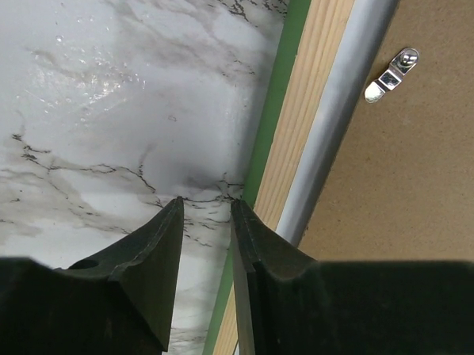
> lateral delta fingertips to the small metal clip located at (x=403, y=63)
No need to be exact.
I'd say 8 cm right.
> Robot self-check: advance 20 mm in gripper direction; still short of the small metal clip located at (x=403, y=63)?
Yes.
